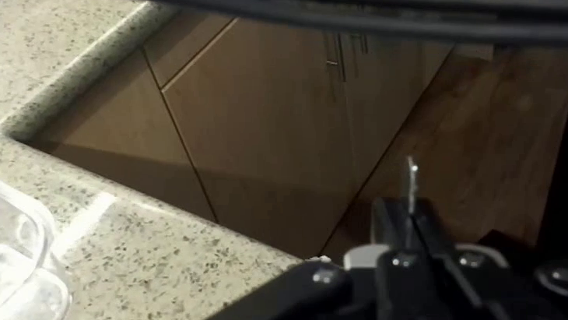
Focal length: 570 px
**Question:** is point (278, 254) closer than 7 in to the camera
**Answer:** No.

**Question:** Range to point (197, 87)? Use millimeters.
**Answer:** Maybe 744 mm.

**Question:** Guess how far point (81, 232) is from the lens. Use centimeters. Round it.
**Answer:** Approximately 40 cm.

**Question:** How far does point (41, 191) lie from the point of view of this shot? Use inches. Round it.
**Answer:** Looks like 17 in.

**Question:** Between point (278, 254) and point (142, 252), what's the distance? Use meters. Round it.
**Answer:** I get 0.09 m.

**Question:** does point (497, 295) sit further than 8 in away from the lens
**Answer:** No.

